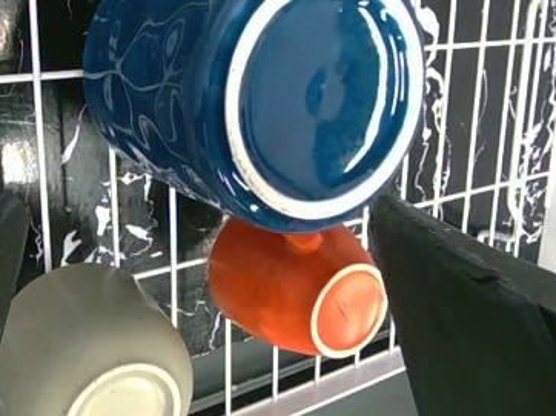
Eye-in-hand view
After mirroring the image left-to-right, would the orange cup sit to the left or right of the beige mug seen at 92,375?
left
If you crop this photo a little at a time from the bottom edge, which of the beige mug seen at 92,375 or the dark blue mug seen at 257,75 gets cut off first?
the beige mug
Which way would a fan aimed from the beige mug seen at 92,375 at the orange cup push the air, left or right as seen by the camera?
right
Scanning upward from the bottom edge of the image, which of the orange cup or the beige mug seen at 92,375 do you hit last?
the orange cup
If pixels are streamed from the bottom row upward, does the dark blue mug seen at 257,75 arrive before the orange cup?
no
